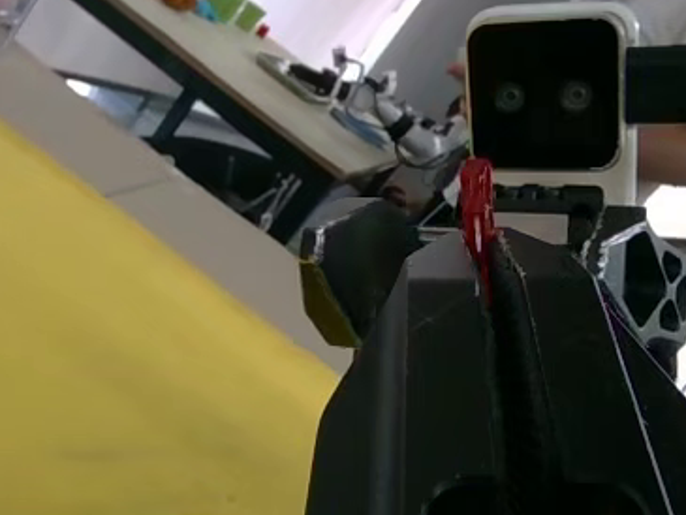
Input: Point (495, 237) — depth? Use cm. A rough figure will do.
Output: 9 cm.
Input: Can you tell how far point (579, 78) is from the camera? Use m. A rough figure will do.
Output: 0.20 m.
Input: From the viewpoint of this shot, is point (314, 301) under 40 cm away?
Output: Yes.
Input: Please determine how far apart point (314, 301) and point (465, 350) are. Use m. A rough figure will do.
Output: 0.09 m.
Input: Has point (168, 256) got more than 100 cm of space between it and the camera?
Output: No.
